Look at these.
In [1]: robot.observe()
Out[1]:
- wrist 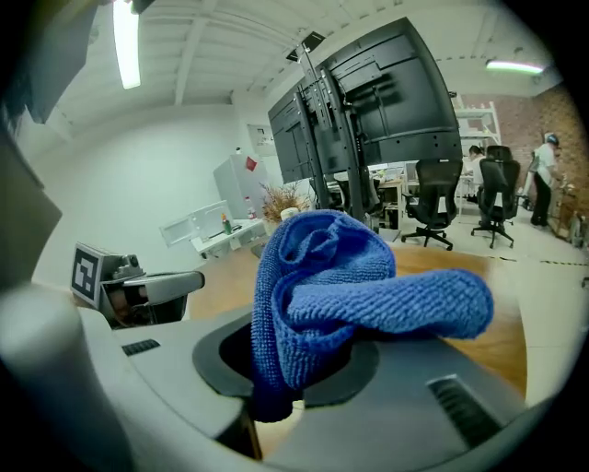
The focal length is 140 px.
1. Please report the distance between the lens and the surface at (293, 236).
9.7 cm
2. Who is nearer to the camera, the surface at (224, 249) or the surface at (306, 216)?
the surface at (306, 216)
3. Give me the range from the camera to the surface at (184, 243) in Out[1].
165.2 cm
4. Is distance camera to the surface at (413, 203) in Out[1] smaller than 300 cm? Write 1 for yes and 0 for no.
1
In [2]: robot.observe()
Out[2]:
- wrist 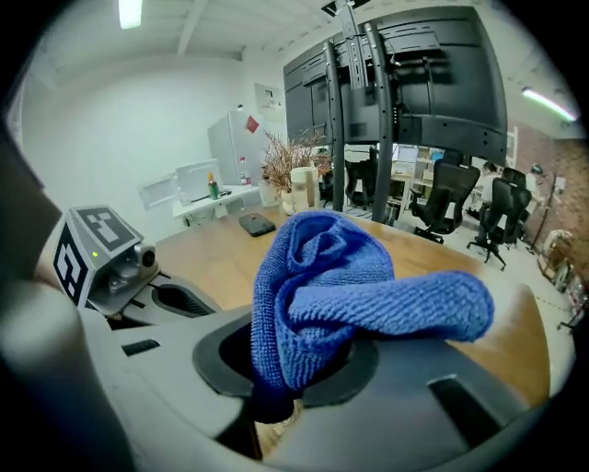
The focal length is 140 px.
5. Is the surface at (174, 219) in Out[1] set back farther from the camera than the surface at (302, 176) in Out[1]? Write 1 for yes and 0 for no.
1
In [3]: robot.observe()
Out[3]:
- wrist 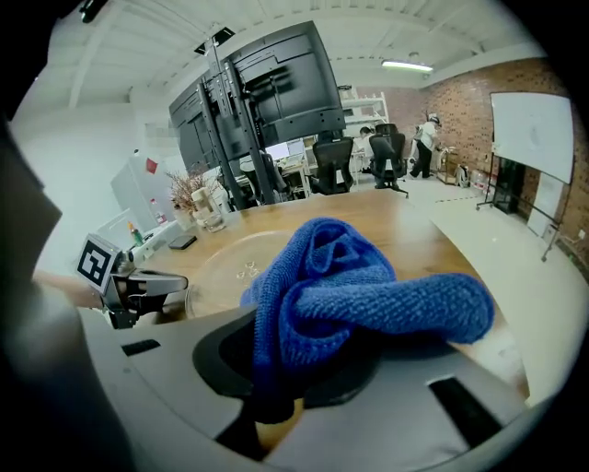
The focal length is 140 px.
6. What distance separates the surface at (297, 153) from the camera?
244.7 cm
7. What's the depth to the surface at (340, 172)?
156.2 cm
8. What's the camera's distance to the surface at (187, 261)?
35.2 cm
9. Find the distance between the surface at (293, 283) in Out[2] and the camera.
7.6 cm
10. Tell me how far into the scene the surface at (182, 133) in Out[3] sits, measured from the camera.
75.0 cm
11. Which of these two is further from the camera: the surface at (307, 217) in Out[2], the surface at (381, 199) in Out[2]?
the surface at (381, 199) in Out[2]
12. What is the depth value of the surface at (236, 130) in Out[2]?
115.6 cm
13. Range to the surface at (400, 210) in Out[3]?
30.2 cm
